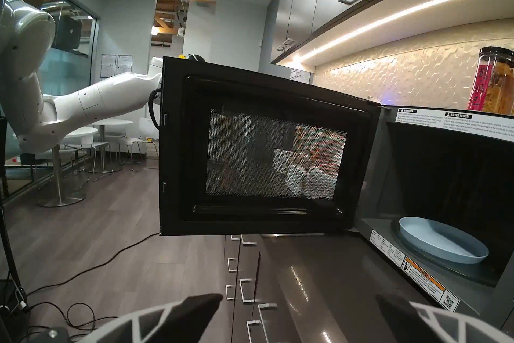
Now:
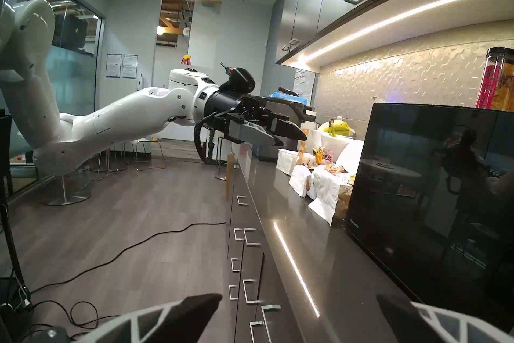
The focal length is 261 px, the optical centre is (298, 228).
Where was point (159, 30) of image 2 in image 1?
[153, 31]
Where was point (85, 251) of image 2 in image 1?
[81, 253]
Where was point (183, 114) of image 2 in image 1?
moved
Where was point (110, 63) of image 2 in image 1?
[105, 64]
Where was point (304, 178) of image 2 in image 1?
[300, 177]
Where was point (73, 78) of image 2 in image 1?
[67, 78]
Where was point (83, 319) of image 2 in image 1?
[80, 321]
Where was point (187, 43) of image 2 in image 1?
[182, 43]
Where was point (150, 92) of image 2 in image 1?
moved
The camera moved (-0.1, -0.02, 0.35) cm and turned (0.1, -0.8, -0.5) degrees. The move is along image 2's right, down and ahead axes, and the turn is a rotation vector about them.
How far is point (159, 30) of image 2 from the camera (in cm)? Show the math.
In image 1: (153, 31)
Lens distortion: too large to triangulate
Depth ≈ 376.5 cm
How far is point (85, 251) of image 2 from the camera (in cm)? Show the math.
In image 1: (81, 253)
Lens distortion: too large to triangulate
Depth ≈ 172.8 cm
